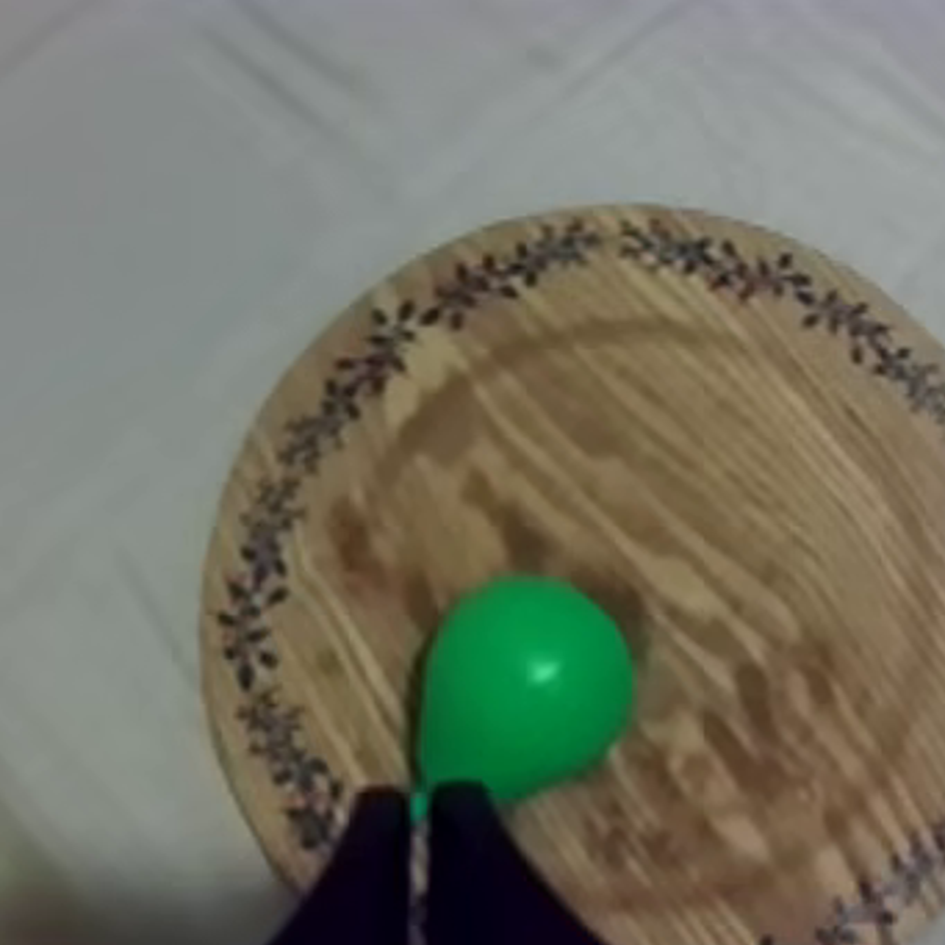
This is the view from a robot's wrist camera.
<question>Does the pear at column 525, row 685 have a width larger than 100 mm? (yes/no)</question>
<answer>no</answer>
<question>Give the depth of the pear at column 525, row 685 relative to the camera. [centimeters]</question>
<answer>Estimated at 35 cm.</answer>
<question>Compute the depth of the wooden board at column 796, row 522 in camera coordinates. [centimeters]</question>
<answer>Around 41 cm.</answer>
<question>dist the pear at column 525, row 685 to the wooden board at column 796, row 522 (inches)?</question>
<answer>roughly 6 in</answer>
